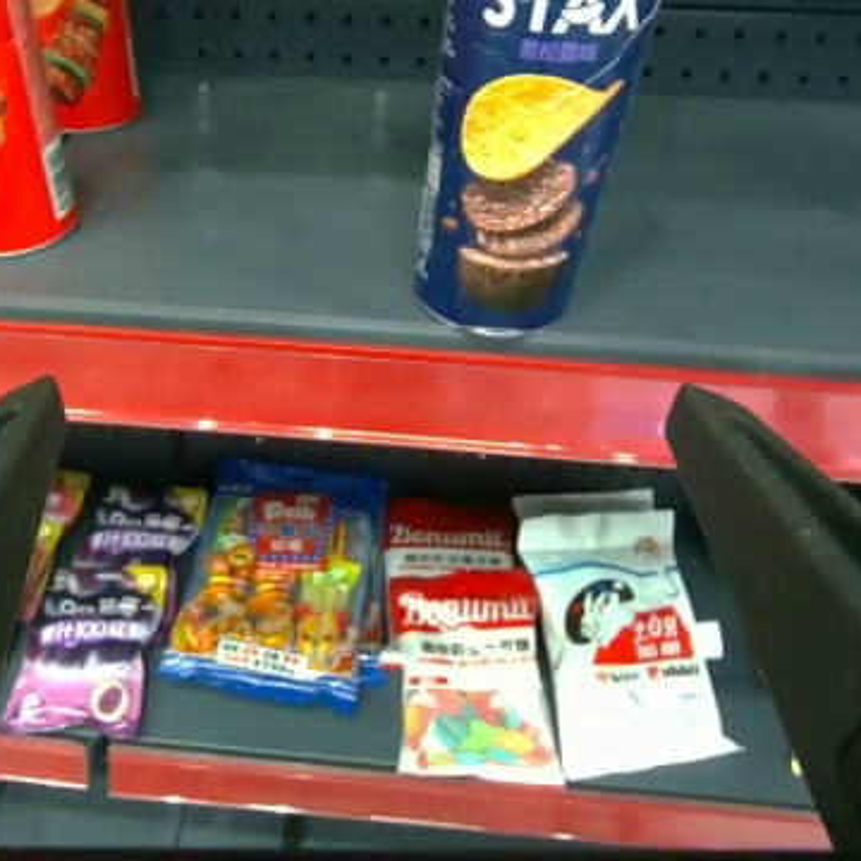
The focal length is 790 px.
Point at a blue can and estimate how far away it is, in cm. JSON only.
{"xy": [539, 56], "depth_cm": 24.4}
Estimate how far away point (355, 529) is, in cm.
71.7
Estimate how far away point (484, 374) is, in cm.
30.7
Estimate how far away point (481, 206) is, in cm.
28.2
